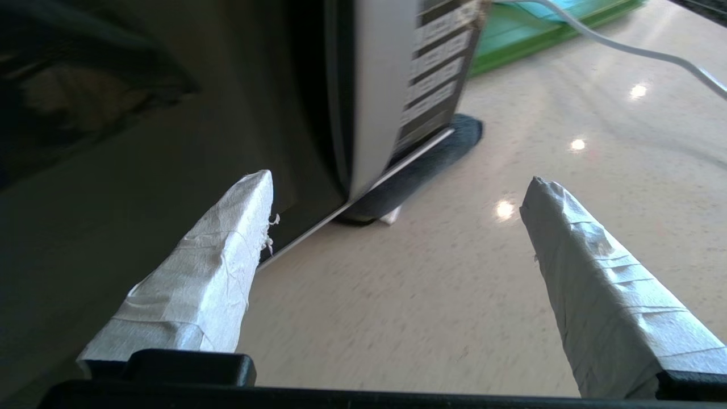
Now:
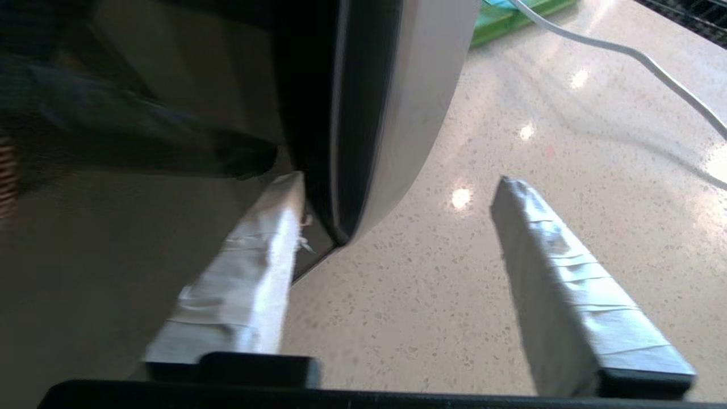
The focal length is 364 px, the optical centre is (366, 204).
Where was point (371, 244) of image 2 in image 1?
[420, 229]
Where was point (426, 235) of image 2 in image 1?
[469, 224]
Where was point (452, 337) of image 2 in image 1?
[491, 313]
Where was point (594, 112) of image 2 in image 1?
[639, 119]
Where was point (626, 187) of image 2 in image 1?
[669, 191]
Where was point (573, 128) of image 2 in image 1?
[616, 134]
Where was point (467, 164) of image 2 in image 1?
[510, 164]
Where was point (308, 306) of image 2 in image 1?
[364, 277]
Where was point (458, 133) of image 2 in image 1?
[503, 135]
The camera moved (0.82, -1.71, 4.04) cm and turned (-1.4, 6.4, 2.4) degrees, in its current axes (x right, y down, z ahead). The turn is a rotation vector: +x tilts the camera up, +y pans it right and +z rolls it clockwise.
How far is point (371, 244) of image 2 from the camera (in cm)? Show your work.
Same point in image 1: (420, 229)
Lens distortion: small
Corrected for the turn = (420, 229) rotated by (1.4, -6.4, -2.4) degrees = (380, 218)
Disparity in y = 218 − 244 = -26 px
Pixels from centre = 218 − 204 = 14 px
Depth = (focal length × move down − pixels from centre × move ahead) / disparity = (364 × (-1.71) − 14 × 4.04) / (-26) = (-622.44 − 56.56) / (-26) = -679 / (-26) = 26.1 cm
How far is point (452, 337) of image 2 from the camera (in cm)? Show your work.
Same point in image 1: (491, 313)
Lens distortion: small
Corrected for the turn = (491, 313) rotated by (1.4, -6.4, -2.4) degrees = (450, 296)
Disparity in y = 296 − 337 = -41 px
Pixels from centre = 296 − 204 = 92 px
Depth = (focal length × move down − pixels from centre × move ahead) / disparity = (364 × (-1.71) − 92 × 4.04) / (-41) = (-622.44 − 371.68) / (-41) = -994.12 / (-41) = 24.2 cm
